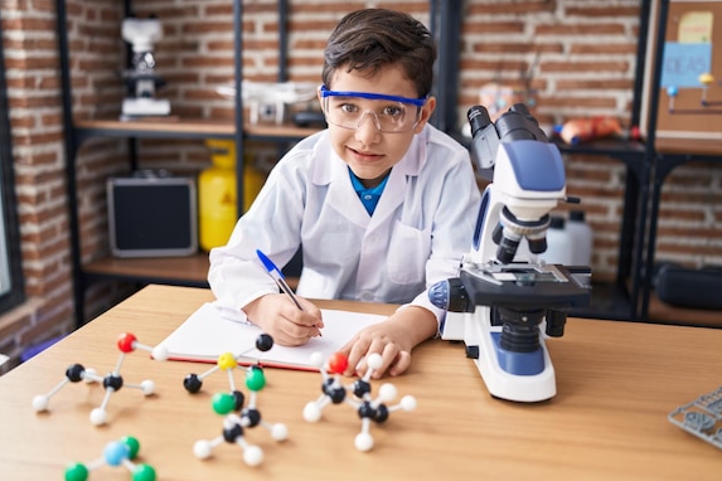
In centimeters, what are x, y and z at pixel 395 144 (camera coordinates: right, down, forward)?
(6, -18, 134)

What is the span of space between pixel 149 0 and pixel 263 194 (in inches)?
74.2

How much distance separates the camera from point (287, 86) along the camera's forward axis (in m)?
2.72

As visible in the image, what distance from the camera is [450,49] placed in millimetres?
2821

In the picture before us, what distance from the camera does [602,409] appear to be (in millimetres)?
1004

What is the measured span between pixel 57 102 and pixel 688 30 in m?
2.31

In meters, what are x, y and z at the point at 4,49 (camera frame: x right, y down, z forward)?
(-1.22, -0.65, 2.44)

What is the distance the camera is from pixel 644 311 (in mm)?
2483

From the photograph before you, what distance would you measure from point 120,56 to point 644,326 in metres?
2.50

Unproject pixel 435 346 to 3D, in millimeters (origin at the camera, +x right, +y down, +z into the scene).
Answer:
(126, 180, 1214)

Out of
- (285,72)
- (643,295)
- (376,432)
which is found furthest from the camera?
(285,72)

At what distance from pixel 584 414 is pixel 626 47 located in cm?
210

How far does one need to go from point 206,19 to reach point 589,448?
256cm

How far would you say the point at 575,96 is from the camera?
2779mm

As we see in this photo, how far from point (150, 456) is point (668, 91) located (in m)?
2.36

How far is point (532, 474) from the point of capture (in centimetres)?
84

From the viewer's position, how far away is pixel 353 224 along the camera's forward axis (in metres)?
1.55

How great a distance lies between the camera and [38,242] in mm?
2583

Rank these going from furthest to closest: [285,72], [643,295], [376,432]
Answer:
[285,72]
[643,295]
[376,432]

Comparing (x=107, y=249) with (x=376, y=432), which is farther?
(x=107, y=249)

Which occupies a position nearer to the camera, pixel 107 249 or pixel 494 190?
pixel 494 190

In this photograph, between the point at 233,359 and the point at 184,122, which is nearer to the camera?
the point at 233,359

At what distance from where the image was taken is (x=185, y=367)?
3.62 ft
